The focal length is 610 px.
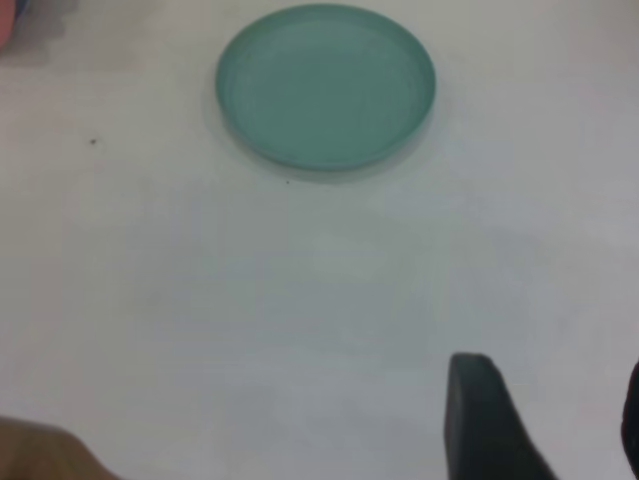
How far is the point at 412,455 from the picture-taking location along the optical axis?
42.0 cm

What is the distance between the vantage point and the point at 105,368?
0.448m

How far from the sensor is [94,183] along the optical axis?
1.751 ft

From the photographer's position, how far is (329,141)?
0.554 m

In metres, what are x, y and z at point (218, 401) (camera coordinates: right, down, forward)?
(-0.072, 0.115, 0.436)

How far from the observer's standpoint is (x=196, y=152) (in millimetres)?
554

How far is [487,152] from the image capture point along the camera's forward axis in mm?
559

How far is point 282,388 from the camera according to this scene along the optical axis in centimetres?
44.2

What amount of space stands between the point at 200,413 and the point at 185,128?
26.5cm

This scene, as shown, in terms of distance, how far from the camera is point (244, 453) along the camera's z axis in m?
0.419

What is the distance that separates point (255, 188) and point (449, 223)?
169mm

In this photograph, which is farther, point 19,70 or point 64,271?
point 19,70

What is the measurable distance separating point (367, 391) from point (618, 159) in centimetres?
31.6

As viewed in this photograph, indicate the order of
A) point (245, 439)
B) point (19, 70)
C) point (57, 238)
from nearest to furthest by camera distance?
point (245, 439) → point (57, 238) → point (19, 70)

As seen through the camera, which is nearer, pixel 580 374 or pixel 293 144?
pixel 580 374

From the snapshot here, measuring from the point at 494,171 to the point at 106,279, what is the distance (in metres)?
0.341

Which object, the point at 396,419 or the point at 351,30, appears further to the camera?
the point at 351,30

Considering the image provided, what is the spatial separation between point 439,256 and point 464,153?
11.2cm

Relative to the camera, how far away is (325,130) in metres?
0.560

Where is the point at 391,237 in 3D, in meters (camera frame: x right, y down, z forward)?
(0.060, -0.002, 0.510)

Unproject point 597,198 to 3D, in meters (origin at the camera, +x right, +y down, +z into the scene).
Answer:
(0.238, -0.035, 0.534)

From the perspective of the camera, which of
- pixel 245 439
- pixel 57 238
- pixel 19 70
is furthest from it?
pixel 19 70

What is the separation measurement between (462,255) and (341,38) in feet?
0.861
